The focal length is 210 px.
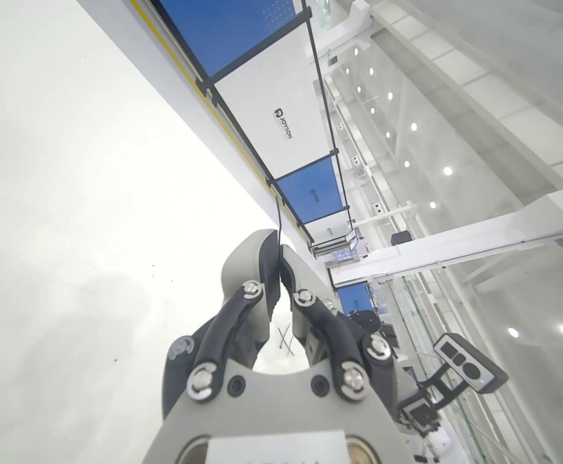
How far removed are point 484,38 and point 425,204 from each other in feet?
9.305

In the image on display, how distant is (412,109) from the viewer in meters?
4.029

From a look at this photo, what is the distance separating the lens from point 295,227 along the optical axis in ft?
11.421

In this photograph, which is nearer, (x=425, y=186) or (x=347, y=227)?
(x=347, y=227)

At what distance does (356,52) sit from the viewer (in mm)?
4899

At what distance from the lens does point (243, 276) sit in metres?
0.109

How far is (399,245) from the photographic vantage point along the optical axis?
340.7 cm

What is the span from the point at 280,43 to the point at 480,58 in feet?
11.237

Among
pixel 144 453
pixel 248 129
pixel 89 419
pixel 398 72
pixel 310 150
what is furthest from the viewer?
pixel 398 72

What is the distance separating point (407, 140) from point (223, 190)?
5501 millimetres

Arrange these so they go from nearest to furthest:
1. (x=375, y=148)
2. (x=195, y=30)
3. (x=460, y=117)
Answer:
(x=195, y=30)
(x=460, y=117)
(x=375, y=148)

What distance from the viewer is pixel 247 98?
6.188ft

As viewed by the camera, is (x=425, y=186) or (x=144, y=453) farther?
(x=425, y=186)

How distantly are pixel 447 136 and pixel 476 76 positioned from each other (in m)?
0.894

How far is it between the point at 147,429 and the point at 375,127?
6781 millimetres

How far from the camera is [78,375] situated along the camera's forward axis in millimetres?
142

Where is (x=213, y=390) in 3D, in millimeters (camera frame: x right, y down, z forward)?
(-21, 45, 62)

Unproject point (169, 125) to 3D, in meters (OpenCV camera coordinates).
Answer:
(-0.181, -0.200, 0.328)

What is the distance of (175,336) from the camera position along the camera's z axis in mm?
228

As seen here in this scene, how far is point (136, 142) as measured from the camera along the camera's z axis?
25.5cm

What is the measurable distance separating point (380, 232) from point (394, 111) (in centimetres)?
280.9

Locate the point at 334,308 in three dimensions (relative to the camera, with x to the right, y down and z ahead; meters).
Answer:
(0.025, 0.028, 0.090)

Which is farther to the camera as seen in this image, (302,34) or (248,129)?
(248,129)
